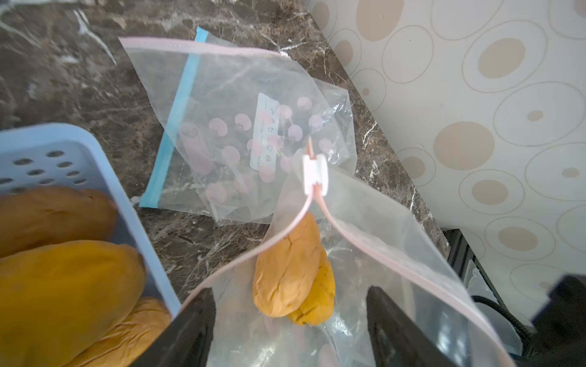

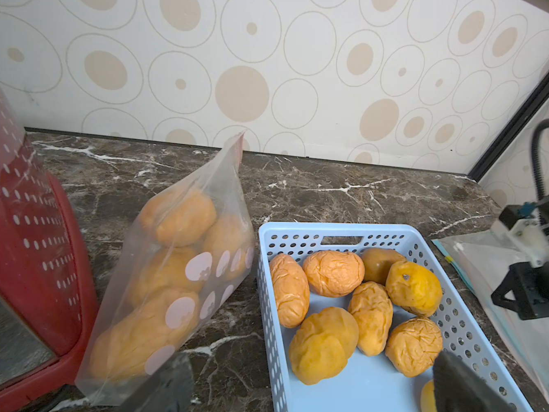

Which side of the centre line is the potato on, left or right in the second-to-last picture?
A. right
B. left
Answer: B. left
